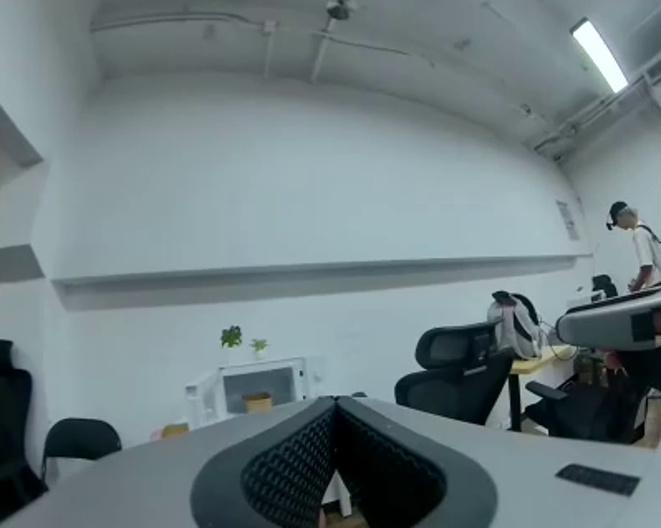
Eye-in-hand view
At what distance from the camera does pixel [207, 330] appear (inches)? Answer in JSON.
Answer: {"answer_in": 49.3}
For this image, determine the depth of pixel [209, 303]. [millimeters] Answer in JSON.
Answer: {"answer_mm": 1296}
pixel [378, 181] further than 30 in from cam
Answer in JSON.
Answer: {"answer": true}
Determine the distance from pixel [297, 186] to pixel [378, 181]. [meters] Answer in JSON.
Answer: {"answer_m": 0.585}
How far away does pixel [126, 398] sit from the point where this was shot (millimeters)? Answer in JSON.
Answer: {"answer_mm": 1008}
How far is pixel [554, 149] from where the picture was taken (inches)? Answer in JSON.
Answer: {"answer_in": 113.7}
